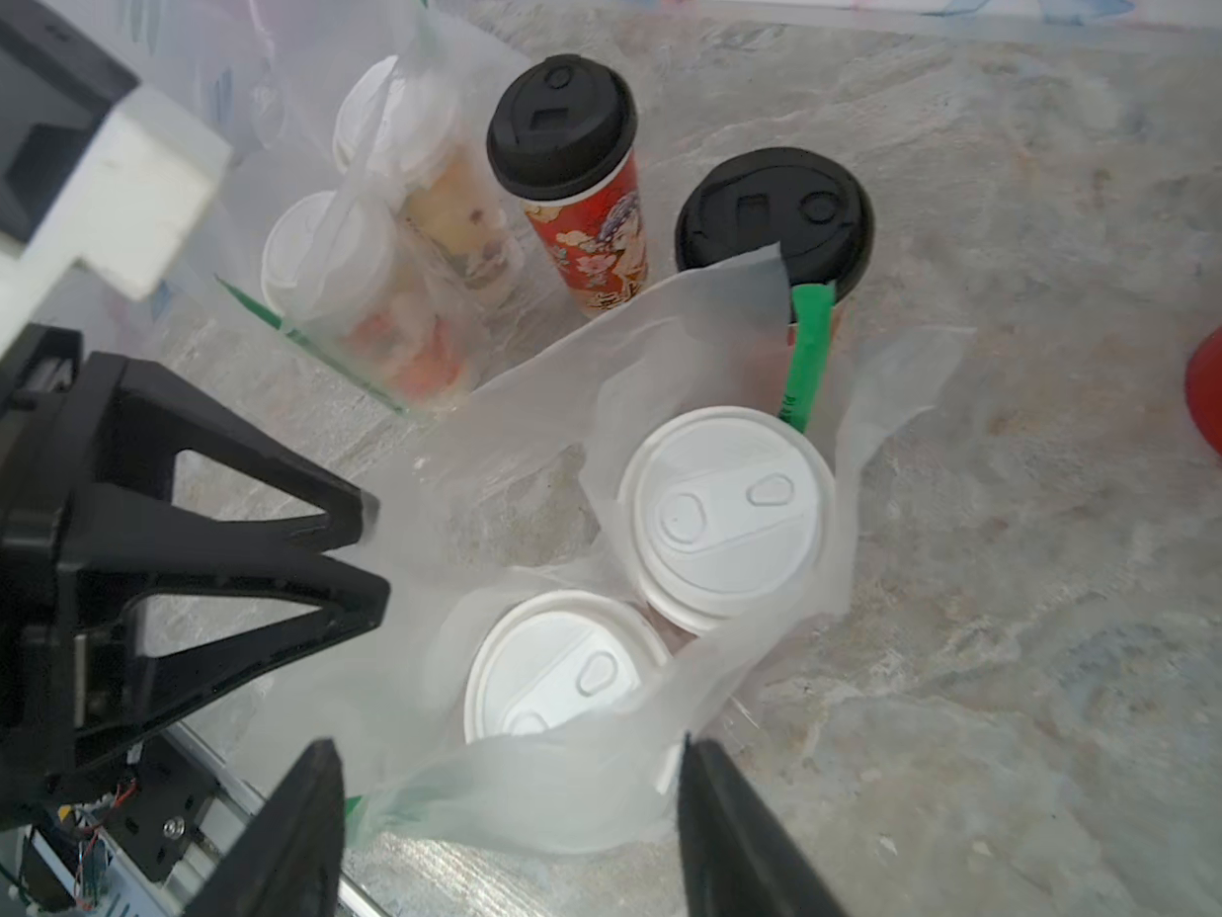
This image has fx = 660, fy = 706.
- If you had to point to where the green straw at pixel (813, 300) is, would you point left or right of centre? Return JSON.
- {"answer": "right"}
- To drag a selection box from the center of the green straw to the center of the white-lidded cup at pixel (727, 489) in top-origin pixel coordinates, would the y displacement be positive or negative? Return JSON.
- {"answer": "positive"}
